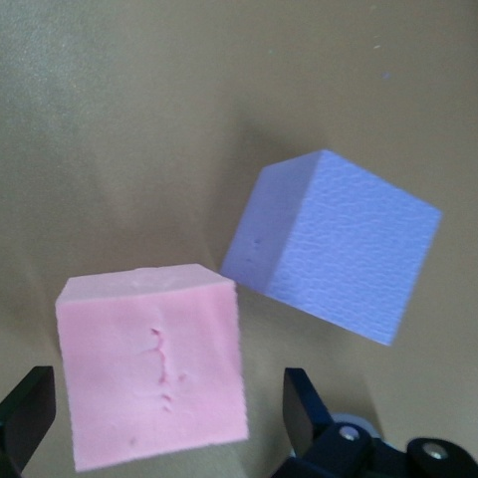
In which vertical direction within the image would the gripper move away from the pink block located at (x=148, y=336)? down
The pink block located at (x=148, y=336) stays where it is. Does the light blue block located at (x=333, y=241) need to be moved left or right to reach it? left
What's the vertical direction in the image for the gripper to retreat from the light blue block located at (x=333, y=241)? down
